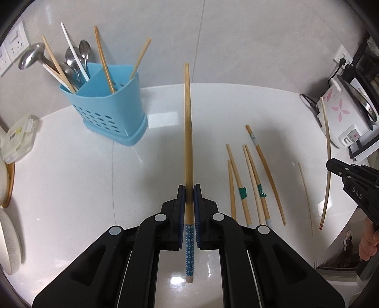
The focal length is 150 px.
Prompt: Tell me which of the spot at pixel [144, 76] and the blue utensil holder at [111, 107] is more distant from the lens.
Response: spot at pixel [144, 76]

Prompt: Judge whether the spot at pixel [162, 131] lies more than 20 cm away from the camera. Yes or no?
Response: Yes

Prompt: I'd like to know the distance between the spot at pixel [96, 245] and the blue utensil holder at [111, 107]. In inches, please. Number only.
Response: 6.9

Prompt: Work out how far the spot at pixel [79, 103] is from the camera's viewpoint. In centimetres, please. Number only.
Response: 18.1

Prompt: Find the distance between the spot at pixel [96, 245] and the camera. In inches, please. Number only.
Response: 2.0

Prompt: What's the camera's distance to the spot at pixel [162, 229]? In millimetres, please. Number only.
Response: 72

